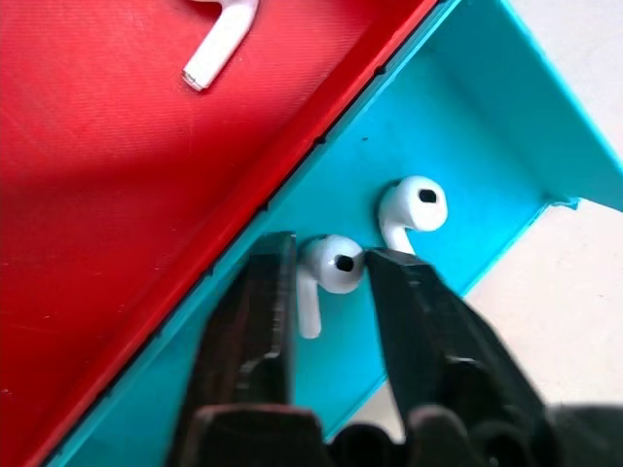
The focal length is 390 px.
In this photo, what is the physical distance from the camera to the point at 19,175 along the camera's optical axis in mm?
88

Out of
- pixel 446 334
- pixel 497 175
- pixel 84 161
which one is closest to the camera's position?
pixel 446 334

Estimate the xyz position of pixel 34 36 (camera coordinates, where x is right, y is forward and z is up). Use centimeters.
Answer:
(-5.8, 8.1, 4.2)

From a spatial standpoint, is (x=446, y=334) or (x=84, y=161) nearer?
(x=446, y=334)

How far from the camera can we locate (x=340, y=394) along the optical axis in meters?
0.115

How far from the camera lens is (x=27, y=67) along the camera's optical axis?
8.2 centimetres

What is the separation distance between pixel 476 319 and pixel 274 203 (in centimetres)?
4.3

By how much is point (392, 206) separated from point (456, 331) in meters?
0.045

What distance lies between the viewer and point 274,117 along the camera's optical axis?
0.096 meters

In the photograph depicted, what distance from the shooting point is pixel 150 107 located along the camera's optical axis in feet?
0.294

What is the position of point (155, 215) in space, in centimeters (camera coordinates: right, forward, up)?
(-3.8, 9.5, 0.4)

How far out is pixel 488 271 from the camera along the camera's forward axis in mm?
121

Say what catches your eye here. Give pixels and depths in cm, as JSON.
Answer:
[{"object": "adjoining shallow red plastic tray", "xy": [116, 175], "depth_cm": 9.2}, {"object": "shallow turquoise plastic tray", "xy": [466, 147], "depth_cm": 10.9}]

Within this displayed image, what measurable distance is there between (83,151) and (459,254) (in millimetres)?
105

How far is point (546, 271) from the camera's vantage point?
0.126 meters

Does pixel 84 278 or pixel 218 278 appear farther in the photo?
pixel 84 278

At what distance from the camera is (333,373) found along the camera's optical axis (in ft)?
0.369

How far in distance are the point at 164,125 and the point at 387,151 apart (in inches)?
2.27
